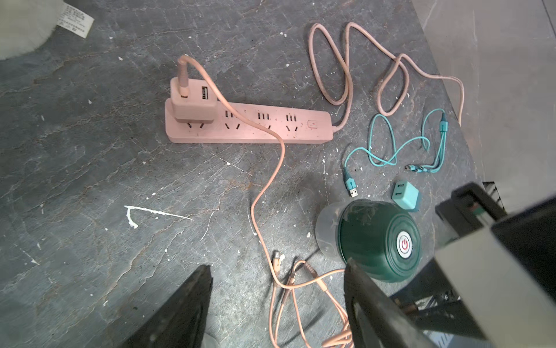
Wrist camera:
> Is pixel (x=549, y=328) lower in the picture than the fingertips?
yes
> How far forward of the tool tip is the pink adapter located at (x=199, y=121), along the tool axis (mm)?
about 151 mm
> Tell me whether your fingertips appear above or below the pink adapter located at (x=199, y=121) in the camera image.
below
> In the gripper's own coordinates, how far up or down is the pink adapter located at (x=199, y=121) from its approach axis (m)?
up: 0.03 m
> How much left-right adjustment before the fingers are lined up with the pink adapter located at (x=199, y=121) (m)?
left: 0.09 m
